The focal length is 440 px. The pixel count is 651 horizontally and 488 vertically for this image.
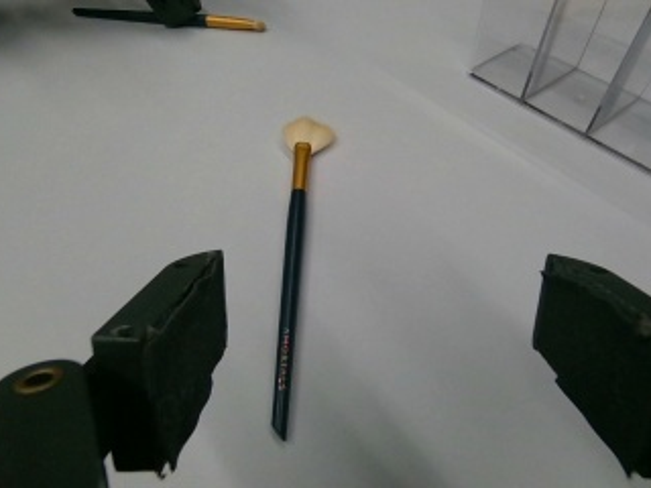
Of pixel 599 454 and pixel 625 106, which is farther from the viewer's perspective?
pixel 625 106

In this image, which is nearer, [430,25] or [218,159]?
[218,159]

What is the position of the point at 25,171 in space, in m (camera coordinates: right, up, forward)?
(-0.155, 0.037, 0.231)

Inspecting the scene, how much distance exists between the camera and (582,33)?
0.207 metres

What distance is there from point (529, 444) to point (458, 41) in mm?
255

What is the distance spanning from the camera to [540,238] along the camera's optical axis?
0.616 feet

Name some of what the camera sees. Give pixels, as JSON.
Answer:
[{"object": "clear organiser", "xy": [617, 78]}]

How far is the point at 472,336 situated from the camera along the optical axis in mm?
161

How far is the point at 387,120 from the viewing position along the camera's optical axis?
0.798ft

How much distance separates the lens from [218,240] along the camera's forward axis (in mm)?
195

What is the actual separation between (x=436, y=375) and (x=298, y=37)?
0.250m

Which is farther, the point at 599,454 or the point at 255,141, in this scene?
the point at 255,141

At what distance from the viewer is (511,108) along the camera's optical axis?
24.5 cm

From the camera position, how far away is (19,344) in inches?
6.67

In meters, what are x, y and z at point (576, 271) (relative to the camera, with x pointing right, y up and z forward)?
(0.051, -0.006, 0.087)

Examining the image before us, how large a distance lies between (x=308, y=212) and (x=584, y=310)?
0.137m

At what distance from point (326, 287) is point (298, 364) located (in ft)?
0.111

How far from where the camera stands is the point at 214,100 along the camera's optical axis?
0.262 m
